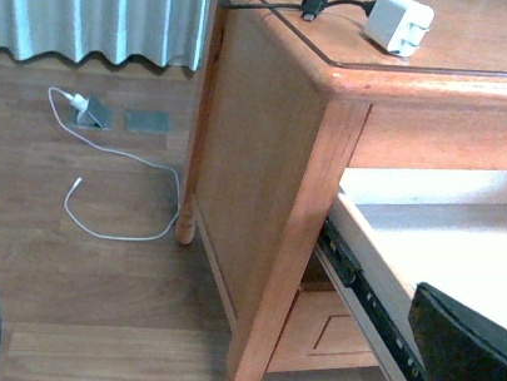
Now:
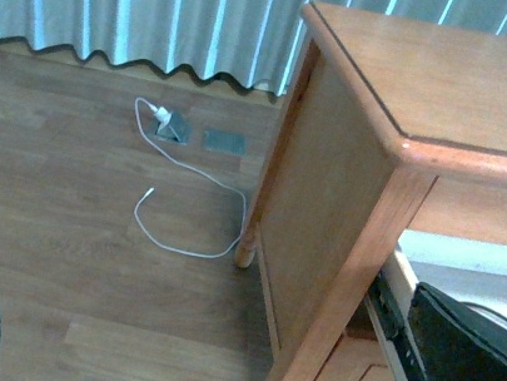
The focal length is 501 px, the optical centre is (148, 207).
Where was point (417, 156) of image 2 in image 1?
[349, 84]
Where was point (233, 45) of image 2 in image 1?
[141, 26]
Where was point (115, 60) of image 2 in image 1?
[21, 55]
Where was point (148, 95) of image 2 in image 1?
[61, 85]
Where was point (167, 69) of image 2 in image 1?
[76, 58]
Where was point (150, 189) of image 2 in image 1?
[78, 180]
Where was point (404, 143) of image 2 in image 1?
[335, 72]
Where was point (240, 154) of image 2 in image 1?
[165, 131]
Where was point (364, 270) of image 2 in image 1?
[311, 218]
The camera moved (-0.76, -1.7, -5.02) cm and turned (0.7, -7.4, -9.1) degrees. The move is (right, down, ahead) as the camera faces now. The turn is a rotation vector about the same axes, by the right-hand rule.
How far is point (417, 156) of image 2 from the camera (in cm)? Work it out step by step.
Same point in image 1: (349, 84)
Lens distortion: small
Without the rotation = (349, 84) rotated by (-0.7, 7.4, 9.1) degrees = (446, 123)
Disparity in y = 123 − 156 = -33 px
Pixels from centre = 123 − 207 = -84 px
Depth = (focal length × move down − pixels from centre × move ahead) / disparity = (501 × (-1.7) − (-84) × (-5.02)) / (-33) = (-851.7 − 421.68) / (-33) = -1273.38 / (-33) = 38.6 cm
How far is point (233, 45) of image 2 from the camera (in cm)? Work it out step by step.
Same point in image 1: (141, 26)
Lens distortion: small
Without the rotation = (141, 26) rotated by (-0.7, 7.4, 9.1) degrees = (234, 37)
Disparity in y = 37 − 45 = -8 px, too small to triangulate
Depth ≈ 167.1 cm
